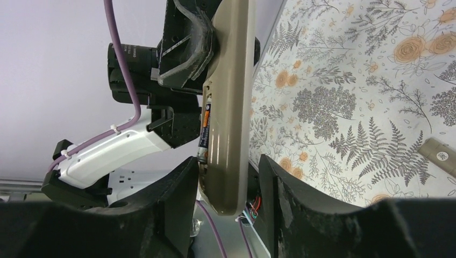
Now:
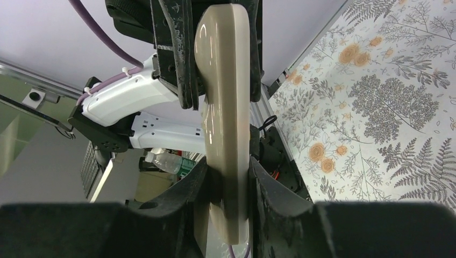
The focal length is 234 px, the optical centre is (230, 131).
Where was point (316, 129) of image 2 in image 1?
[278, 147]
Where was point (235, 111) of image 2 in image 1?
moved
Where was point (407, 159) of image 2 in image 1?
[351, 144]
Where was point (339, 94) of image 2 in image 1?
[286, 112]
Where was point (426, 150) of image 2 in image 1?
[361, 131]
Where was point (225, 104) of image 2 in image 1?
moved
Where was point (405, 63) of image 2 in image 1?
[323, 73]
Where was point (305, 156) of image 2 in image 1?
hidden
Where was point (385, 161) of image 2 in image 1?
[337, 152]
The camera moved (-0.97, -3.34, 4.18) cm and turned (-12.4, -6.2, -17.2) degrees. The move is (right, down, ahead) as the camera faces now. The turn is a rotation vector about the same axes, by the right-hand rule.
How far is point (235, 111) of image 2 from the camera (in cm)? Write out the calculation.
Match in image 1: it moved, so can't triangulate
Estimated depth: about 10.0 cm
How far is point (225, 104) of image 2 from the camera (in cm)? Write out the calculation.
Match in image 1: it moved, so can't triangulate
Estimated depth: about 9.9 cm
